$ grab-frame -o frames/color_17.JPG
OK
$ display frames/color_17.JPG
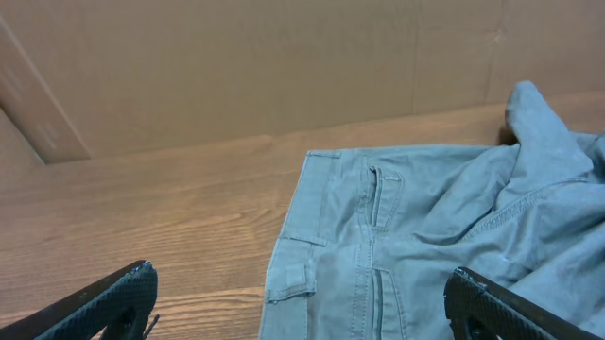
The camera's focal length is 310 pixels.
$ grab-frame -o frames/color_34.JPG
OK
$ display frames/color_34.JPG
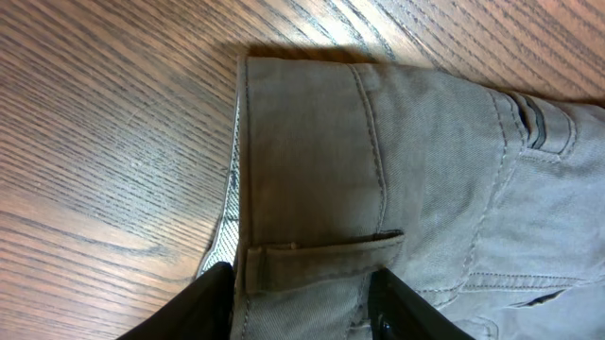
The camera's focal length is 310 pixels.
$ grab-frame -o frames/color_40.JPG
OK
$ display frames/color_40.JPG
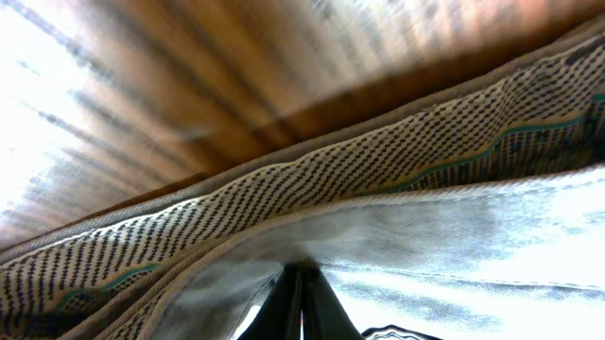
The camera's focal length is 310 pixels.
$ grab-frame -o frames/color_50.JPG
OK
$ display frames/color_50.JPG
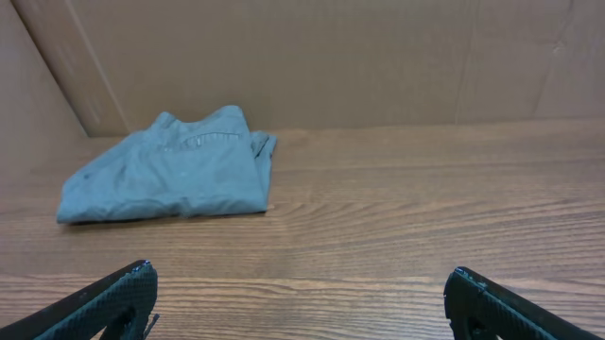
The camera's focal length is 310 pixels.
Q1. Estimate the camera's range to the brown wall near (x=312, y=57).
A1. Approximately 54.0 cm.

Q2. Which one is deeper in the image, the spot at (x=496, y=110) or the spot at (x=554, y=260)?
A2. The farther one is the spot at (x=496, y=110).

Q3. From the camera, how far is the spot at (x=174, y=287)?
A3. About 30.3 cm from the camera.

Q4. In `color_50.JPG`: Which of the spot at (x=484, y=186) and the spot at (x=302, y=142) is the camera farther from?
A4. That's the spot at (x=302, y=142).

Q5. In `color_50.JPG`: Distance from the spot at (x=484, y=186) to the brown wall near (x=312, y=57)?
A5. 34.3 cm

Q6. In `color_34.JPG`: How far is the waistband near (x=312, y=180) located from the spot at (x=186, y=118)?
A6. About 8.3 cm.

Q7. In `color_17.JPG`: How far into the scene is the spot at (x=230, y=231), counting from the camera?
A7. Roughly 37.8 cm from the viewpoint.

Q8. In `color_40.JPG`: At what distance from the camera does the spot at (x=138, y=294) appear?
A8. The camera is 7.4 cm from the spot at (x=138, y=294).

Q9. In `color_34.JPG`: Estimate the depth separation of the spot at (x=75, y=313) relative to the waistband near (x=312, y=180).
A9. Something like 9.8 cm.

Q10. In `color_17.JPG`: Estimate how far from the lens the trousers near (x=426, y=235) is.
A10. Somewhere near 29.9 cm.

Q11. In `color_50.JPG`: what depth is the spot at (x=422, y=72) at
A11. 54.1 cm, roughly.

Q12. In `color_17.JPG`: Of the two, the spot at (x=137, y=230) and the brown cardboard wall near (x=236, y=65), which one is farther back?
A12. Probably the brown cardboard wall near (x=236, y=65).

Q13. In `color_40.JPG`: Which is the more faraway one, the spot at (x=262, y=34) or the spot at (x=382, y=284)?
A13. The spot at (x=382, y=284) is deeper.

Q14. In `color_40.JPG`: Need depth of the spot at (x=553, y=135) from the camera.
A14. 7.1 cm or so.

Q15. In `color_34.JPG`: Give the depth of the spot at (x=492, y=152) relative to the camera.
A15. The camera is 11.1 cm from the spot at (x=492, y=152).

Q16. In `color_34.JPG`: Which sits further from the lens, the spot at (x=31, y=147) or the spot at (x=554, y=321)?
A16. The farther one is the spot at (x=554, y=321).

